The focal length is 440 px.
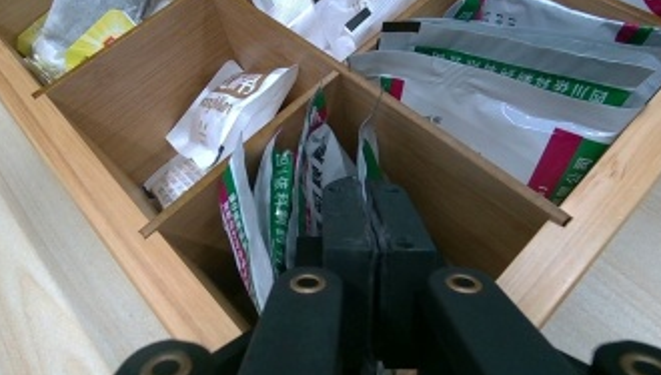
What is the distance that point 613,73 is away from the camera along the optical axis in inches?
4.40

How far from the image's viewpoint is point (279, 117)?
4.71 inches

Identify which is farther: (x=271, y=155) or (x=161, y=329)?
(x=161, y=329)

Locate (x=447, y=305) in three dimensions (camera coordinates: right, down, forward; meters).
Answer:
(0.017, 0.017, 0.065)

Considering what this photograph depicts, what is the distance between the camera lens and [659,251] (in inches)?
6.48

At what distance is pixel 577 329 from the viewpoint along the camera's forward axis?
0.155 m

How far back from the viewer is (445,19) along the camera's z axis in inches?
4.87

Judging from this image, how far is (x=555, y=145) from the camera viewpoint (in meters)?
0.116

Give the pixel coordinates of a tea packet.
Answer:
(363,157)

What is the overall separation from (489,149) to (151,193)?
0.135m

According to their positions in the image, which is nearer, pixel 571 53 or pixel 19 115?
pixel 571 53

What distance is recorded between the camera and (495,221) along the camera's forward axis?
4.55 inches

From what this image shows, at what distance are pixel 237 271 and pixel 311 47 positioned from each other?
0.077m

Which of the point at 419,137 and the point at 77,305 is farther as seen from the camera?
the point at 77,305

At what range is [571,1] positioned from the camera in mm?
132

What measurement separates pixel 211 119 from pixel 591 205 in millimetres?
119

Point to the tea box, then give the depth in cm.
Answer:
(87, 193), 11.6 cm

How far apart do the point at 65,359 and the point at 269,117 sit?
12.7 centimetres

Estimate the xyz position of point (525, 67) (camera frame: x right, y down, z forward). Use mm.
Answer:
(53, -32, 118)
